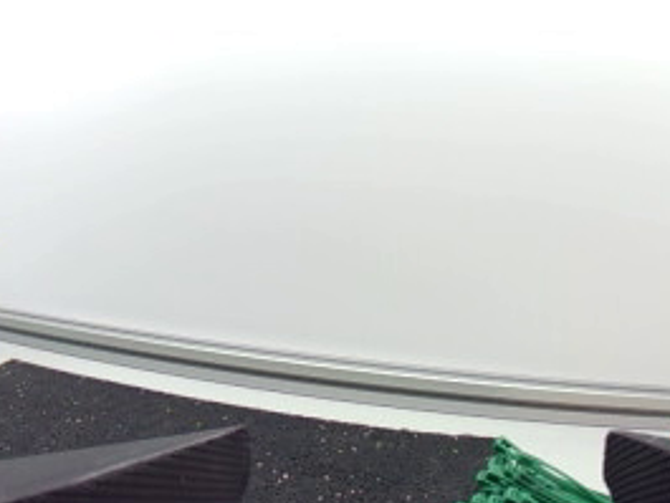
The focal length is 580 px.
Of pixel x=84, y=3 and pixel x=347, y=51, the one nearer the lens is pixel x=347, y=51.
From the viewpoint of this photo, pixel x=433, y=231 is 24.3 inches away.
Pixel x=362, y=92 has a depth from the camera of 24.5 inches.
